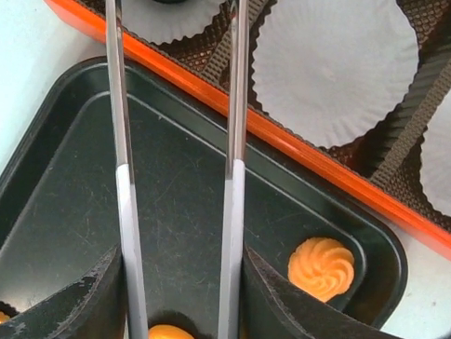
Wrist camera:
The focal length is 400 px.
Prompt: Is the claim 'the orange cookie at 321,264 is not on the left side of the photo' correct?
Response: yes

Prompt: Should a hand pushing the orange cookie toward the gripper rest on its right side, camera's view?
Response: yes

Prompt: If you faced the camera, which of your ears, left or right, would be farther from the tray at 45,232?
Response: left

